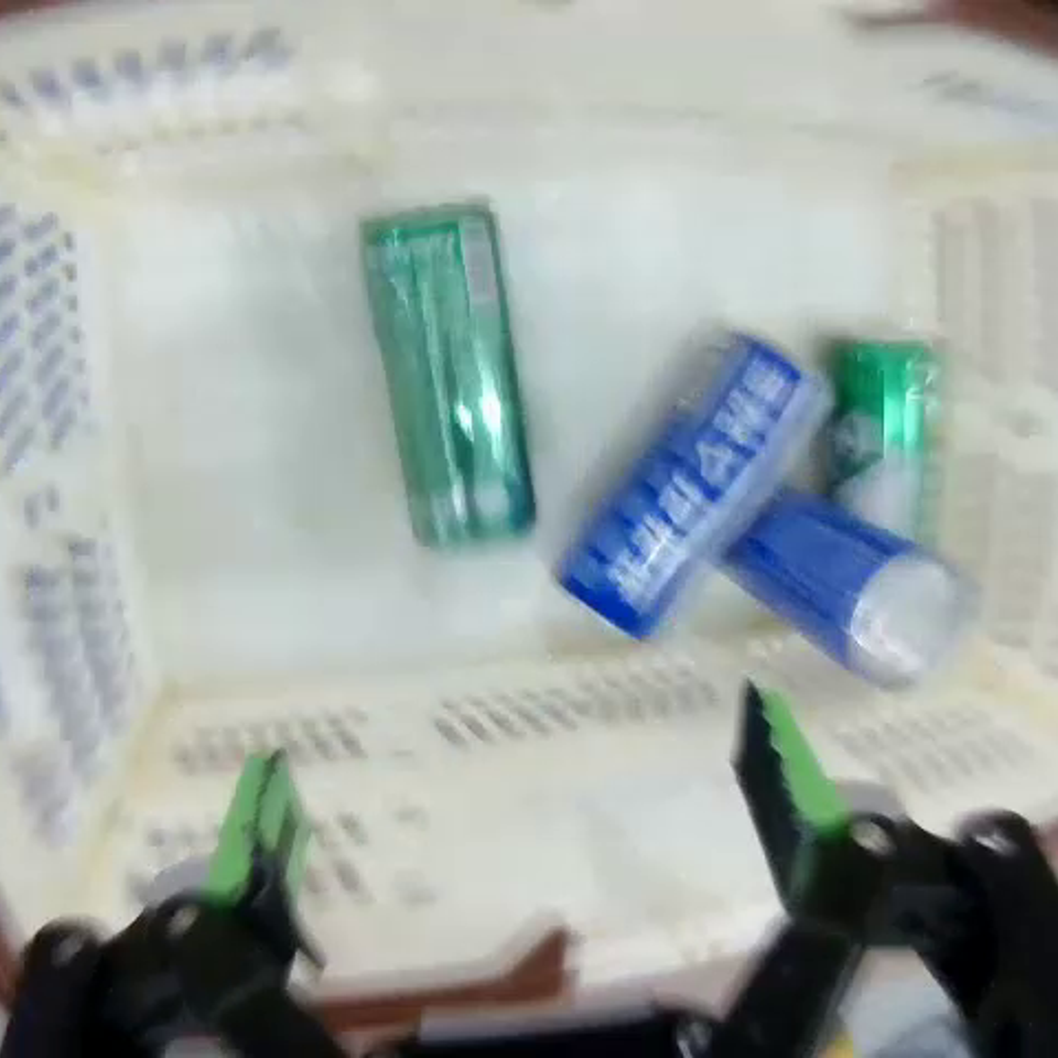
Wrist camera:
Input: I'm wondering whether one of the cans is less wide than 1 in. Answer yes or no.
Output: No
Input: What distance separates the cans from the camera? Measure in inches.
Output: 12.2 in
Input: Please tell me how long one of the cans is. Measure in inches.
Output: 5.1 in
